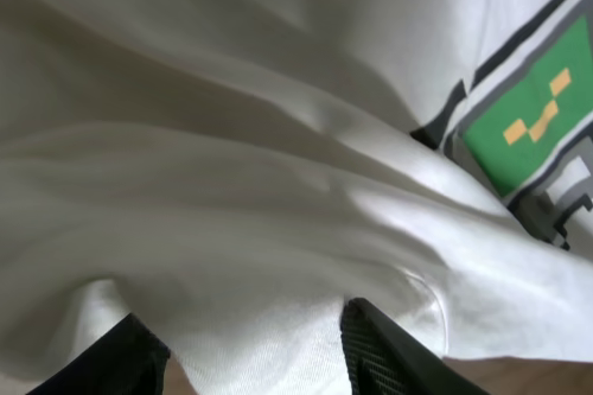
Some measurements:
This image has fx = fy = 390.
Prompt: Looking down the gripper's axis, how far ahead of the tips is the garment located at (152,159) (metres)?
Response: 0.030 m

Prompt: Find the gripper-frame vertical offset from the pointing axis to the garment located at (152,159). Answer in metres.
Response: up 0.030 m

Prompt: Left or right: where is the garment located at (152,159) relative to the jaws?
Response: left

